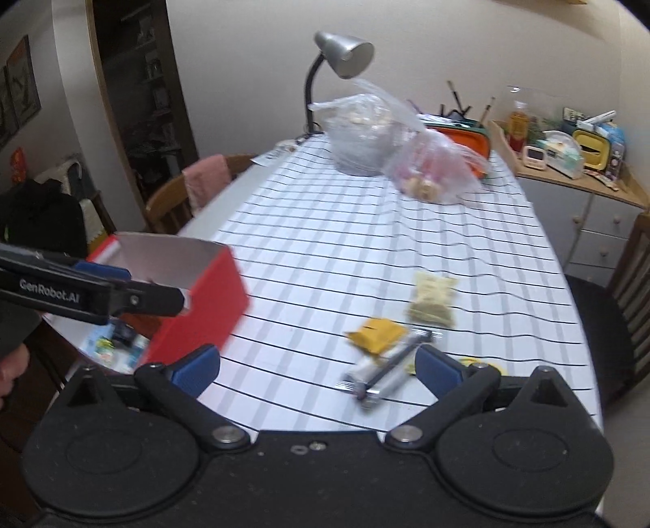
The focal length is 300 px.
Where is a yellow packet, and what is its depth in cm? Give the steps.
Pixel: (376, 333)
Opposite edges: (357, 348), (396, 323)
Apparent size = sqrt((396 - 357)^2 + (348 - 323)^2) = 46 px
True size: about 5.6 cm
Distance from the camera = focal length * true size / apparent size = 300 * 5.6 / 46 = 36.5 cm
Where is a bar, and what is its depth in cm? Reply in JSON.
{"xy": [384, 371], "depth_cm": 31.1}
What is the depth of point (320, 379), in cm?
34.0
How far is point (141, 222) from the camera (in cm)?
208.8
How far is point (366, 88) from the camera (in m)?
0.512
